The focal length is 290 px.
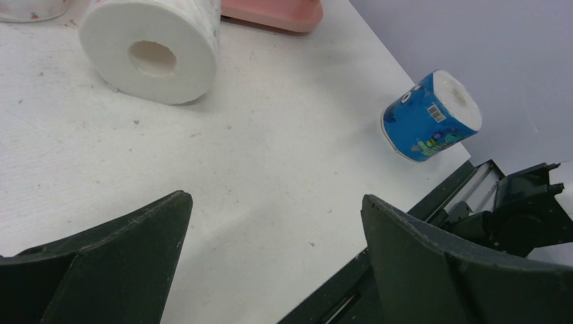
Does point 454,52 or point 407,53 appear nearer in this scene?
point 454,52

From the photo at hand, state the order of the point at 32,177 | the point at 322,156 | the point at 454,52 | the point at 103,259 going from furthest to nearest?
the point at 454,52
the point at 322,156
the point at 32,177
the point at 103,259

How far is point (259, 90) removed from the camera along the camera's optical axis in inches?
14.98

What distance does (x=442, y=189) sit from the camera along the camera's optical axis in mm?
483

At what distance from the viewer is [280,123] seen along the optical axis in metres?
0.370

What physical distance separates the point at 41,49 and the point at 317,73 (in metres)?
0.342

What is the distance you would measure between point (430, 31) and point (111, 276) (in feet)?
2.396

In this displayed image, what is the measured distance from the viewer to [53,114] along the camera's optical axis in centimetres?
24.3

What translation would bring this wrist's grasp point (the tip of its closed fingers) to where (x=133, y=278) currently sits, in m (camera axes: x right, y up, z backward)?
(-0.045, -0.020, 0.054)

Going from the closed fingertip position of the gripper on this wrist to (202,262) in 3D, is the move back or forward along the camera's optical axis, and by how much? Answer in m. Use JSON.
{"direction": "forward", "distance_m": 0.094}

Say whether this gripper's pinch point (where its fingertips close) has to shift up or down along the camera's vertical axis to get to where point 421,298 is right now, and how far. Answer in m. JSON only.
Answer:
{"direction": "down", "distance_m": 0.022}

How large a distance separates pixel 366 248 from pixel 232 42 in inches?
12.61

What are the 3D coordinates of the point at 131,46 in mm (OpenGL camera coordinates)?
(-128, 99, -242)

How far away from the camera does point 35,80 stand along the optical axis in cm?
24.9

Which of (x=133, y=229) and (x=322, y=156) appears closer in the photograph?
(x=133, y=229)

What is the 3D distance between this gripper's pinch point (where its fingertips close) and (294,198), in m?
0.175

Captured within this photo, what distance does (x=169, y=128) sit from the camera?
290mm

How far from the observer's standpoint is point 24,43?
0.260 m

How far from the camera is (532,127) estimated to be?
0.555m

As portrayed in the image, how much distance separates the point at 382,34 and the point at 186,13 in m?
0.602

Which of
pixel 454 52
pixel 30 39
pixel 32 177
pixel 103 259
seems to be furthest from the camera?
pixel 454 52

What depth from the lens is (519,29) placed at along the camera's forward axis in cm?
52.6

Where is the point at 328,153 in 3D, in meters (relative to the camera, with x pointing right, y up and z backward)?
(0.058, 0.016, -0.386)

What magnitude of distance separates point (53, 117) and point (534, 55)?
721mm

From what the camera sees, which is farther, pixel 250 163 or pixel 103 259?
pixel 250 163

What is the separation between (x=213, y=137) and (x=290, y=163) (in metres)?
0.093

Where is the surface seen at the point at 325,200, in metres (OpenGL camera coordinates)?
(0.047, -0.041, -0.343)
